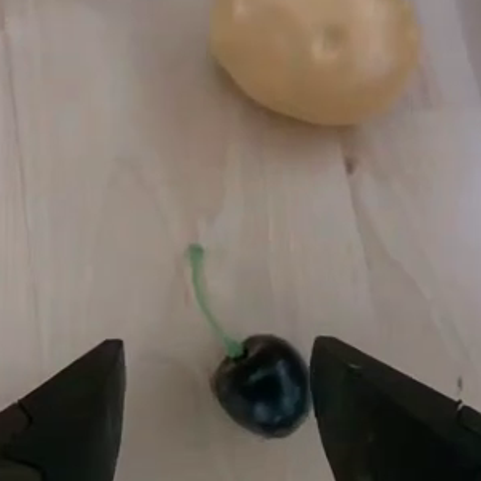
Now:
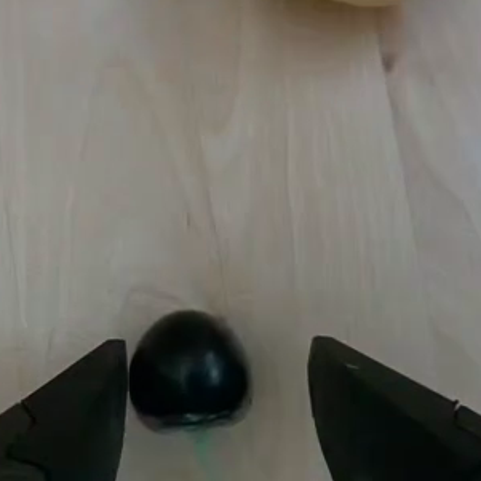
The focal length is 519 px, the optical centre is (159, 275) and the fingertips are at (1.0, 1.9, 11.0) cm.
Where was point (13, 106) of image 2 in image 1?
[40, 198]
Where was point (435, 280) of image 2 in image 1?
[392, 342]
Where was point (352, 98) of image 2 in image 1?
[321, 193]
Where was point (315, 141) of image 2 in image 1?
[291, 229]
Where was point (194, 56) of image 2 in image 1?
[190, 160]
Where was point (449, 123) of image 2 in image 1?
[401, 214]
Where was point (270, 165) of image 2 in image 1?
[254, 247]
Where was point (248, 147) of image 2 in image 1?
[236, 230]
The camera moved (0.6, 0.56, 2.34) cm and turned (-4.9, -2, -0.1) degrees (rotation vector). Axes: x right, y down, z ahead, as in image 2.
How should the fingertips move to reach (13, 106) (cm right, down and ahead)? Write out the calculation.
Same point in image 1: (40, 198)
Lens distortion: small
With the camera's turn undone = (40, 198) rotated by (4.9, 2, 0.1) degrees = (57, 152)
Disparity in y = 152 − 106 = 46 px
Pixels from centre = 152 − 275 = -123 px
Depth = (focal length × move down − pixels from centre × move ahead) / disparity = (519 × 0.56 − (-123) × 2.34) / 46 = (290.64 − (-287.82)) / 46 = 578.46 / 46 = 12.6 cm
Right of the camera = (x − centre x) × depth / focal length = (13 − 159) × 12.6 / 519 = -3.5 cm
Down from the camera = (y − centre y) × depth / focal length = (106 − 275) × 12.6 / 519 = -4.1 cm
Offset = (right, down, depth) − fingertips = (-3.5, -4.1, 12.6) − (1.0, 1.9, 11.0) = (-4.5, -6.0, 1.6) cm
Would the fingertips close on that exact spot? no
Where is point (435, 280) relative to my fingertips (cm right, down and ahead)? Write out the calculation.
Same point in image 1: (392, 342)
Lens distortion: small
With the camera's turn undone = (392, 342) rotated by (4.9, 2, 0.1) degrees = (412, 298)
Disparity in x = 412 − 435 = -23 px
Pixels from centre = 412 − 159 = 253 px
Depth = (focal length × move right − pixels from centre × move ahead) / disparity = (519 × 0.6 − 253 × 2.34) / (-23) = (311.4 − 592.02) / (-23) = -280.62 / (-23) = 12.2 cm
Right of the camera = (x − centre x) × depth / focal length = (435 − 159) × 12.2 / 519 = 6.5 cm
Down from the camera = (y − centre y) × depth / focal length = (280 − 275) × 12.2 / 519 = 0.1 cm
Offset = (right, down, depth) − fingertips = (6.5, 0.1, 12.2) − (1.0, 1.9, 11.0) = (5.5, -1.8, 1.2) cm
Would the fingertips close on that exact spot? no
